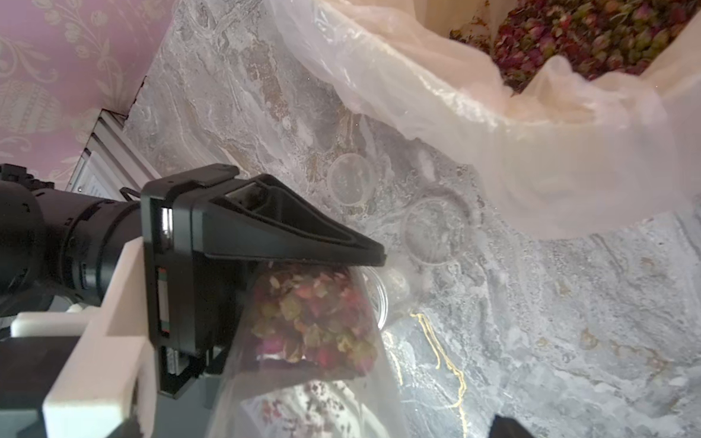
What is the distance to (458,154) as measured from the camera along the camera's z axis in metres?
0.170

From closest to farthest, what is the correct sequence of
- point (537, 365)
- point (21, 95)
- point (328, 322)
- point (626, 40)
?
1. point (328, 322)
2. point (626, 40)
3. point (537, 365)
4. point (21, 95)

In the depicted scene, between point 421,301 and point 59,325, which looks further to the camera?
point 421,301

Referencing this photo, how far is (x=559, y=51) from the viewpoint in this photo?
0.336m

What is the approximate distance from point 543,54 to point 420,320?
24.7cm

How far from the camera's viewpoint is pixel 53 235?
0.190 m

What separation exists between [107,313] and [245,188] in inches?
3.10

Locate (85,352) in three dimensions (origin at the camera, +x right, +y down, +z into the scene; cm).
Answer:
(-7.9, 3.7, 11.2)

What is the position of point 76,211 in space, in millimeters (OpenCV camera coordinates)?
(-146, -4, 199)

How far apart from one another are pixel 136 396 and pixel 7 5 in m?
0.616

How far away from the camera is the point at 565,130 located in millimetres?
129

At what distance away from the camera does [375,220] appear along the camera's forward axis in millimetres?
437

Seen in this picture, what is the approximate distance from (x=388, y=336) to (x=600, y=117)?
1.095ft

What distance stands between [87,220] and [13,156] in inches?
21.95

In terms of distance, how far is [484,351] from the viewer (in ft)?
1.268

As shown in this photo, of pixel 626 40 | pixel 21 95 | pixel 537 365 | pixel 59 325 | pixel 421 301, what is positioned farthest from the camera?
pixel 21 95

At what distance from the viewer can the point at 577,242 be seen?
362 millimetres

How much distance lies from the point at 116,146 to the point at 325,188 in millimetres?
400

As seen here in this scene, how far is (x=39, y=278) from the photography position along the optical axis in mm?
185

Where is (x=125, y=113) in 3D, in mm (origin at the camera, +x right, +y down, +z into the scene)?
(-387, -169, 649)

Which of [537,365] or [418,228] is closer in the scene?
[537,365]

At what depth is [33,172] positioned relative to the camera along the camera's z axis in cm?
61.6
